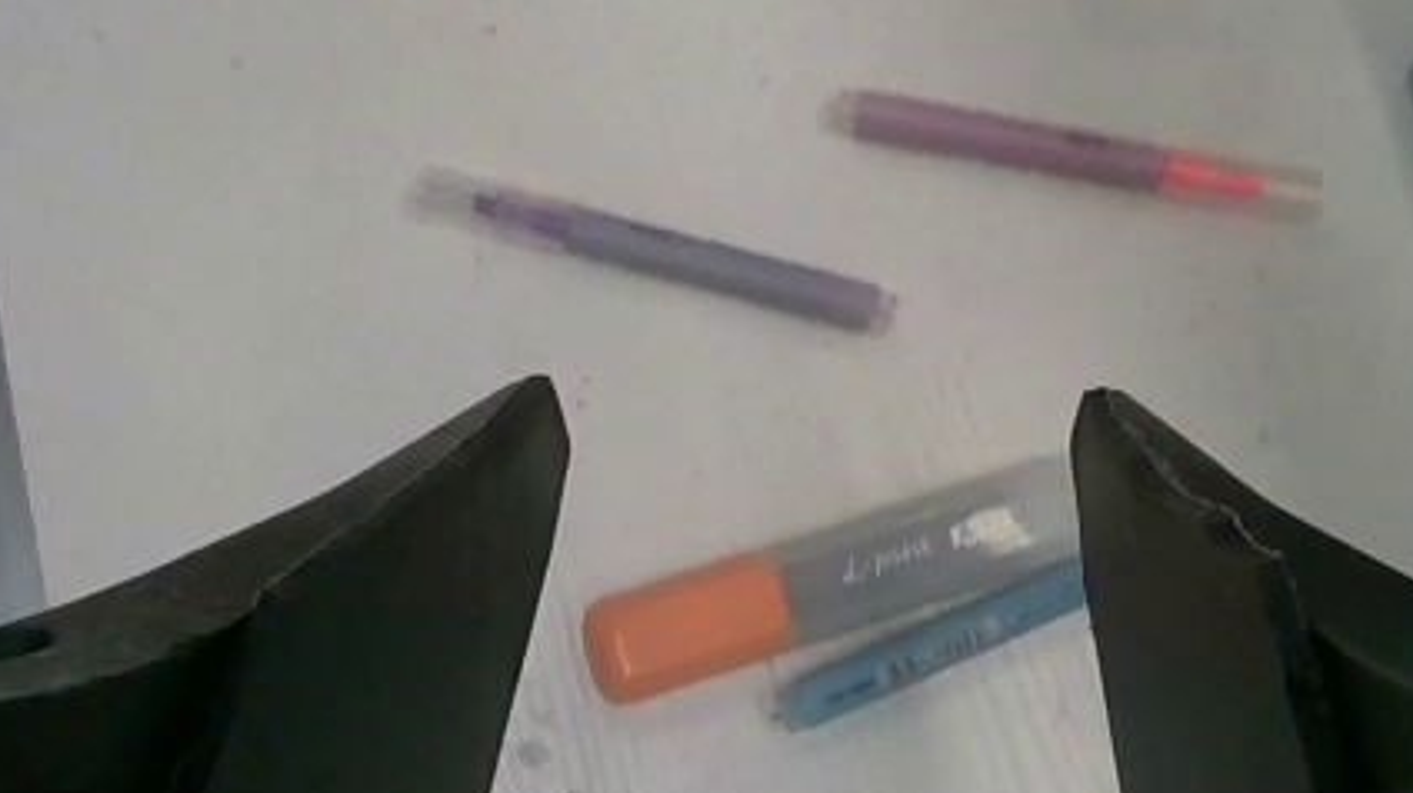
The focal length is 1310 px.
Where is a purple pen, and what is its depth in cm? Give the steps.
Position in the image: (571, 224)
Edge pixels: (422, 188), (892, 314)
Apparent size = sqrt((892 - 422)^2 + (314 - 188)^2) = 487 px
Real size: about 12.2 cm
Distance from the camera = focal length * real size / apparent size = 1310 * 12.2 / 487 = 32.8 cm
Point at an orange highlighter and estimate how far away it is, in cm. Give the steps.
Position in the image: (961, 541)
Edge pixels: (817, 532), (848, 631)
Apparent size = sqrt((848 - 817)^2 + (631 - 532)^2) = 104 px
Real size: about 2.5 cm
Distance from the camera = focal length * real size / apparent size = 1310 * 2.5 / 104 = 31.5 cm
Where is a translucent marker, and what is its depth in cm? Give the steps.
Position in the image: (874, 114)
Edge pixels: (833, 109), (1318, 198)
Apparent size = sqrt((1318 - 833)^2 + (198 - 109)^2) = 493 px
Real size: about 12.4 cm
Distance from the camera = focal length * real size / apparent size = 1310 * 12.4 / 493 = 32.9 cm
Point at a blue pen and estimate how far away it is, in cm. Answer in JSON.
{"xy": [941, 641], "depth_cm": 29.1}
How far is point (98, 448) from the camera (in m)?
0.310
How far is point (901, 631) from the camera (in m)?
0.295
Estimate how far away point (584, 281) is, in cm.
32.0
